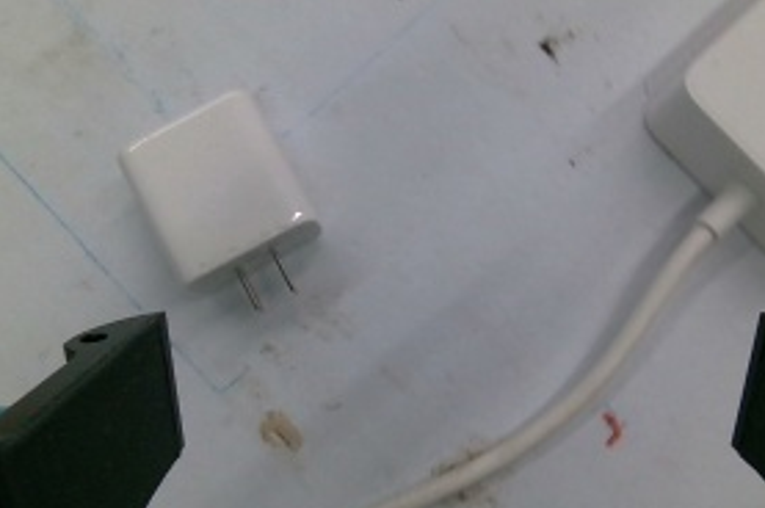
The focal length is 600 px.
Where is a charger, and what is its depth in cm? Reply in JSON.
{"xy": [219, 183], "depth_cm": 18.5}
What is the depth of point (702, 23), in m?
0.21
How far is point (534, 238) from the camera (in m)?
0.21
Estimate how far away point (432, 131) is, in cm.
21.2
